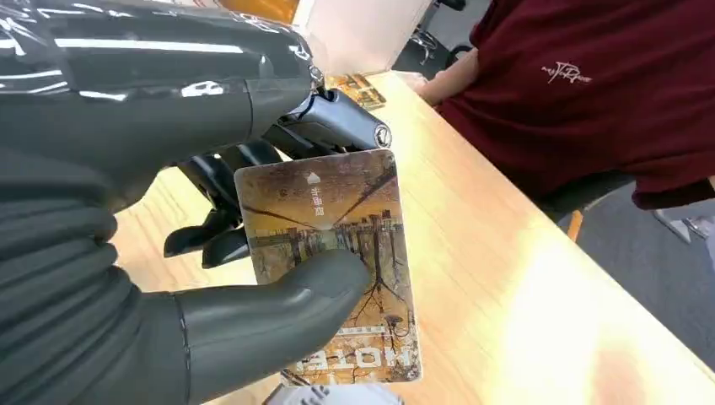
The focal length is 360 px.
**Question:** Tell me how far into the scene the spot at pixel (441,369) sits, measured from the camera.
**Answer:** About 26 centimeters.

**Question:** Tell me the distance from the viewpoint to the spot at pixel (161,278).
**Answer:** Roughly 22 centimeters from the viewpoint.

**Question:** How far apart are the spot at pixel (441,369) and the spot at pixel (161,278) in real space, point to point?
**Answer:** About 20 centimeters apart.

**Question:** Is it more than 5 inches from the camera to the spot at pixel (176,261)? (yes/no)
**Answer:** Yes.

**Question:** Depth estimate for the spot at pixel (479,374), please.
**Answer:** About 27 centimeters from the camera.

